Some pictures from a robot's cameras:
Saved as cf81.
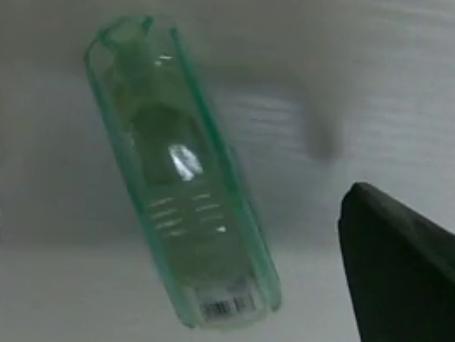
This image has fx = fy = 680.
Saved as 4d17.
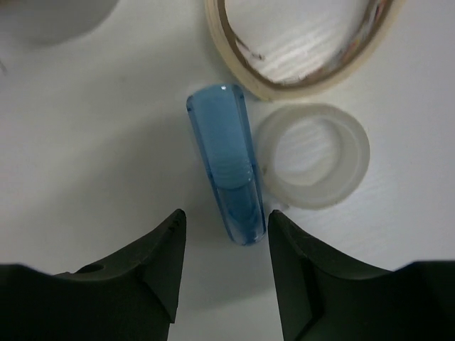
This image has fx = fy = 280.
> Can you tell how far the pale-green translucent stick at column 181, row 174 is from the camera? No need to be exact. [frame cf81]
Approximately 15 cm
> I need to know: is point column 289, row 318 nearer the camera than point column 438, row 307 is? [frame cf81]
No
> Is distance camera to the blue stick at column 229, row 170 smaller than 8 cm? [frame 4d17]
No
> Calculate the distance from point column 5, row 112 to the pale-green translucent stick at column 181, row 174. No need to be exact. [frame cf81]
Approximately 4 cm
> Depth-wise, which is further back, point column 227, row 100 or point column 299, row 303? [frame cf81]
Point column 299, row 303
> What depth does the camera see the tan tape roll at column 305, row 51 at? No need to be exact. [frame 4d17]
Approximately 13 cm
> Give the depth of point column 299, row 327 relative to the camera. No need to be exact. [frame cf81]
Approximately 19 cm
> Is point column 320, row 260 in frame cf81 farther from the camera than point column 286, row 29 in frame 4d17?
Yes
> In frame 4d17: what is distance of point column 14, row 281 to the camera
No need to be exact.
Approximately 3 cm
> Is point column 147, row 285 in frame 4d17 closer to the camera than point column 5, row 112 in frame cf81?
Yes
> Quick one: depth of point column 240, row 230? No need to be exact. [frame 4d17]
Approximately 15 cm
